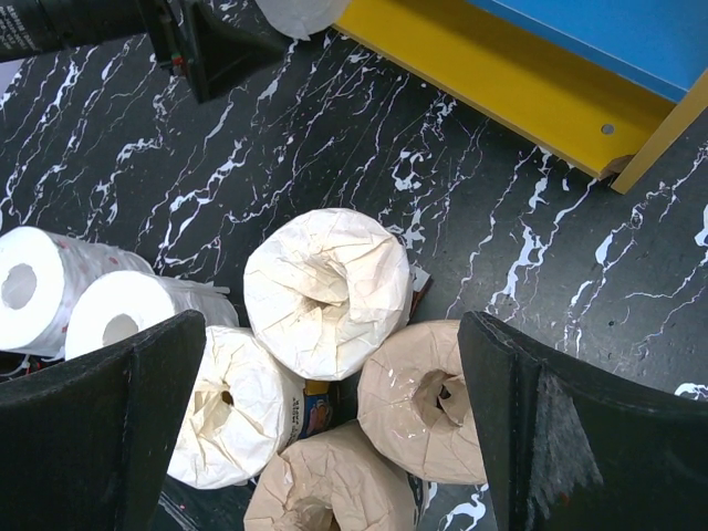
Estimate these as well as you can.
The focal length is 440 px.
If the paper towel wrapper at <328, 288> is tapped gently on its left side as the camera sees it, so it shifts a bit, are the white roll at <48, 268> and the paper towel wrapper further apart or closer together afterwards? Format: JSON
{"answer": "further apart"}

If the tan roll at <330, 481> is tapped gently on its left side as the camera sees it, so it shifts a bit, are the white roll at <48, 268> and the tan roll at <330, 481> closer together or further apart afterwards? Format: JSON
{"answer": "further apart"}

